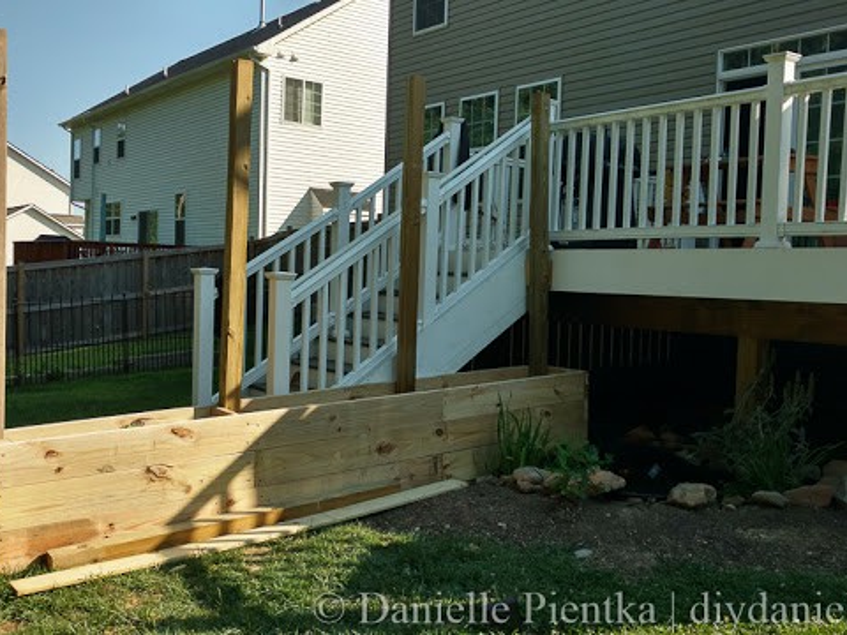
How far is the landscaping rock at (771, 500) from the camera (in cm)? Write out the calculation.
Edge pixels: (749, 497), (788, 503)
Real span ≈ 20.8 cm
Span in pixels = √((788 - 749)² + (503 - 497)²) = 39 px
Focal length ≈ 840 px
Depth = focal length × real span / span in pixels = 840 × 20.8 / 39 = 448.0 cm
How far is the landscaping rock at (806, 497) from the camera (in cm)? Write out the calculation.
Edge pixels: (783, 494), (835, 494)
Real span ≈ 27.5 cm
Span in pixels = 835 - 783 = 52 px
Depth = focal length × real span / span in pixels = 840 × 27.5 / 52 = 444.2 cm
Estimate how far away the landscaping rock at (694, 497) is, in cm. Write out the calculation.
Edge pixels: (667, 494), (717, 497)
Real span ≈ 26.2 cm
Span in pixels = √((717 - 667)² + (497 - 494)²) = 50 px
Depth = focal length × real span / span in pixels = 840 × 26.2 / 50 = 440.2 cm
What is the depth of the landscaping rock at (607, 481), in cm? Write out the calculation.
Edge pixels: (588, 481), (626, 481)
Real span ≈ 20.6 cm
Span in pixels = 626 - 588 = 38 px
Depth = focal length × real span / span in pixels = 840 × 20.6 / 38 = 455.4 cm
